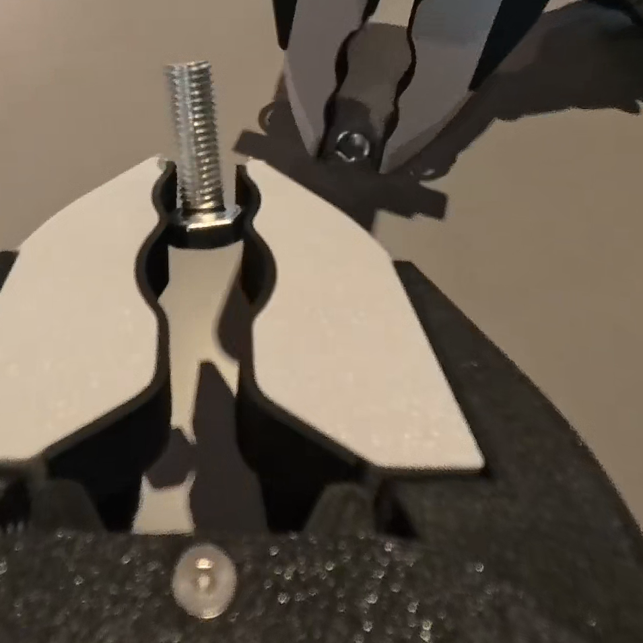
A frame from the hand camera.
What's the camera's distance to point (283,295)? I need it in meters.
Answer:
0.088 m
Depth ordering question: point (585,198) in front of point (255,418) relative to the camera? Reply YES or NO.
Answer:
NO
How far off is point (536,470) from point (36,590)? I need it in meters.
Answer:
0.055 m
